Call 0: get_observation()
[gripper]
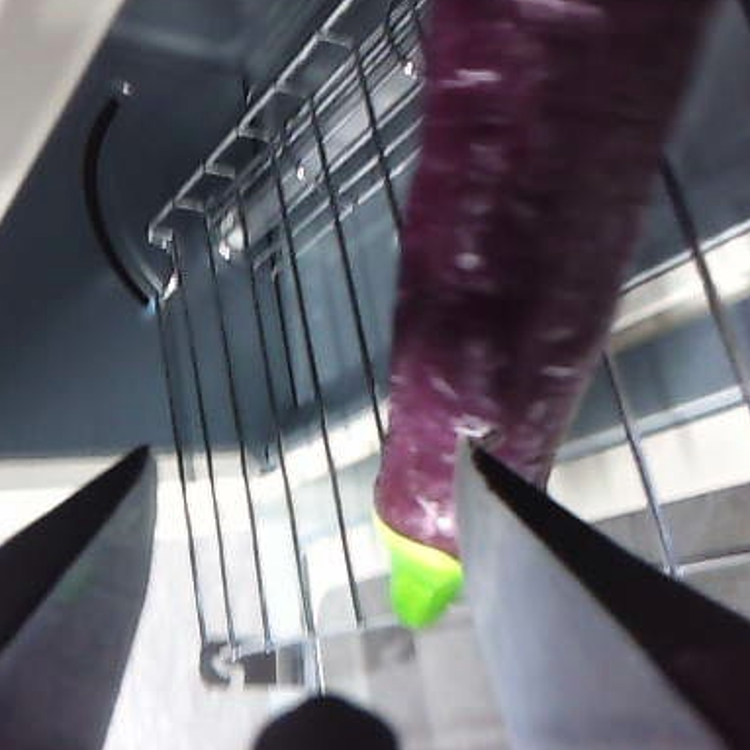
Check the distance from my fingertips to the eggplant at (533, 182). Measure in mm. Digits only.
56
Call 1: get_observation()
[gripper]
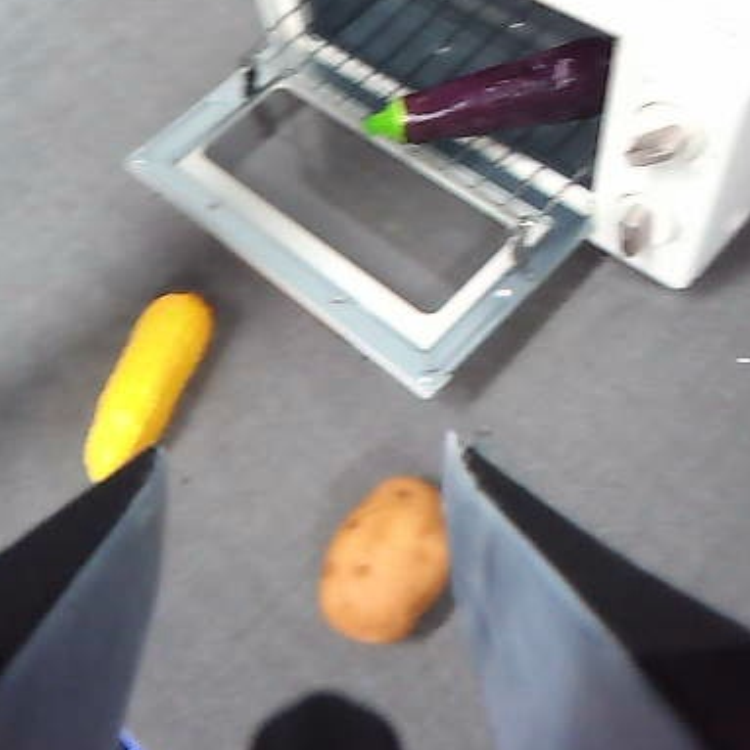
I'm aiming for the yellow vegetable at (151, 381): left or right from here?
left
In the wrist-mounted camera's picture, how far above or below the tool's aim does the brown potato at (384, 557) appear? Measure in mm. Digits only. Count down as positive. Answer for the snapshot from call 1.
219
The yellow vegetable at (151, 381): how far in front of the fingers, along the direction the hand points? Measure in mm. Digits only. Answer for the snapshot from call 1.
381
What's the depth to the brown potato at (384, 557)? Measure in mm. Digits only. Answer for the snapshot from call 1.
457
